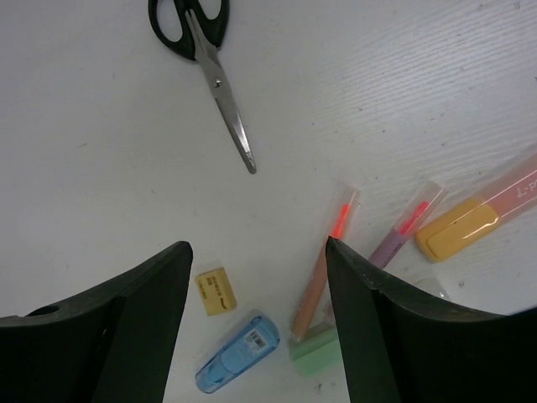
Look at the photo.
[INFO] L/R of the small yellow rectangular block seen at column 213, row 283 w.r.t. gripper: left
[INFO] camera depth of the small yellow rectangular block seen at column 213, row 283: 25.1 cm
